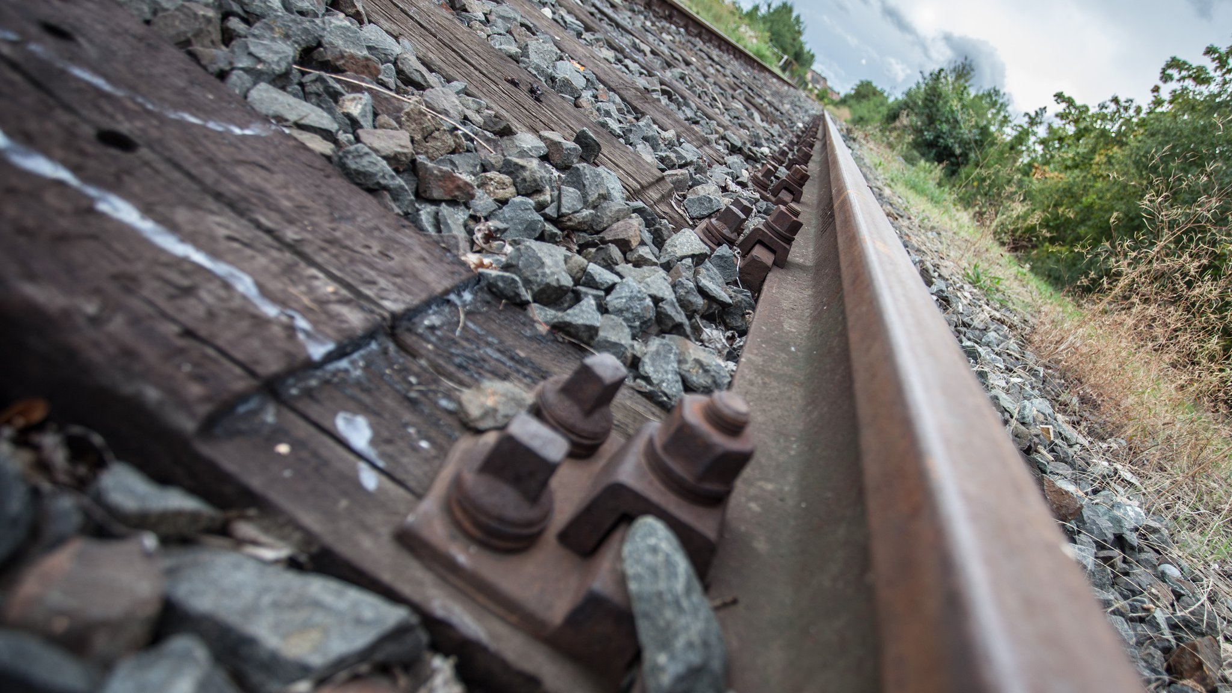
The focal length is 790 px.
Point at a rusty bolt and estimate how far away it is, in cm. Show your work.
Position in the image: (506, 483)
Endpoints: (480, 542), (536, 419)
Size in pixels = sqrt((536 - 480)^2 + (542 - 419)^2) = 135 px
Actual size ≈ 7.4 cm
Distance from the camera = focal length * actual size / size in pixels = 790 * 7.4 / 135 = 43.3 cm
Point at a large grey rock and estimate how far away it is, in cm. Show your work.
Position in the image: (151, 503)
Endpoints: (94, 483), (217, 526)
Size in pixels = sqrt((217 - 94)^2 + (526 - 483)^2) = 130 px
Actual size ≈ 5.7 cm
Distance from the camera = focal length * actual size / size in pixels = 790 * 5.7 / 130 = 34.6 cm
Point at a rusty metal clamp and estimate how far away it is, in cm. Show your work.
Position in the image: (671, 476)
Endpoints: (572, 550), (747, 419)
Size in pixels = sqrt((747 - 572)^2 + (550 - 419)^2) = 219 px
Actual size ≈ 12.8 cm
Distance from the camera = focal length * actual size / size in pixels = 790 * 12.8 / 219 = 46.2 cm
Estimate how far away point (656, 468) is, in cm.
46.3
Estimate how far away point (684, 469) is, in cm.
46.2
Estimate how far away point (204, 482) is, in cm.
36.7
